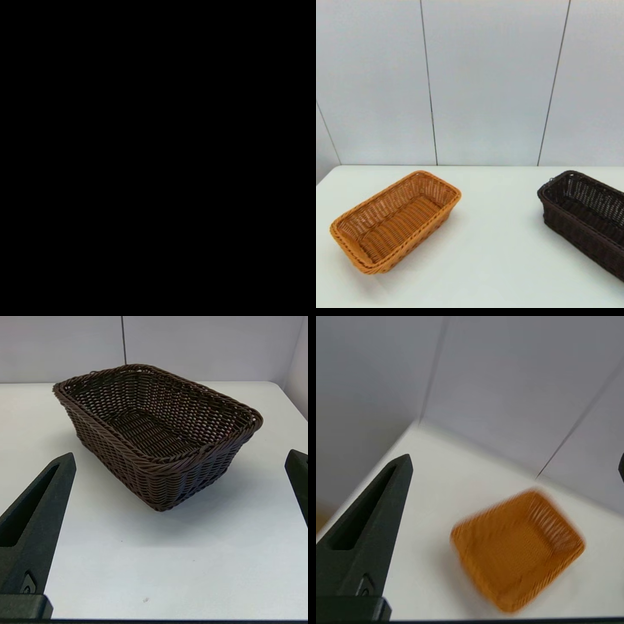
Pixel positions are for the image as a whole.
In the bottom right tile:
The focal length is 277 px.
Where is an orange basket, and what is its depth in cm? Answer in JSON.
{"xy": [517, 549], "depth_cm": 67.7}
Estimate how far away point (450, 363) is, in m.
0.670
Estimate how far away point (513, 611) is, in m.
0.490
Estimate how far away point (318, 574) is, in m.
0.064
